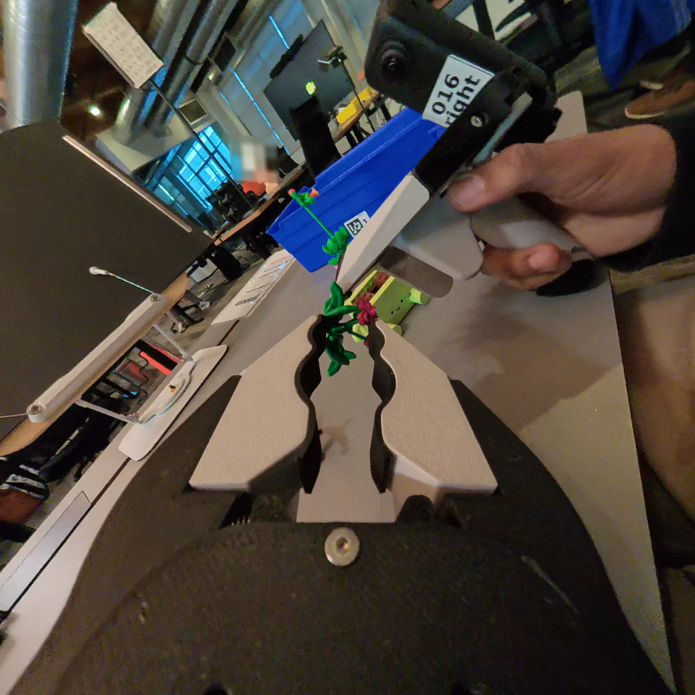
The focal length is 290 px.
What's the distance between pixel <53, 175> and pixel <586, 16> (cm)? about 190.2 cm
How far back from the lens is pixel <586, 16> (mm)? about 1166 mm
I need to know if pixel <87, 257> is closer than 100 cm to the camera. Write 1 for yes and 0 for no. 1
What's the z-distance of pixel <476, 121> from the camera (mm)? about 137 mm
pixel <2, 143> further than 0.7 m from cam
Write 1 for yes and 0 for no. 0
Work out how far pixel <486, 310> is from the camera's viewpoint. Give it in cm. about 23.0 cm
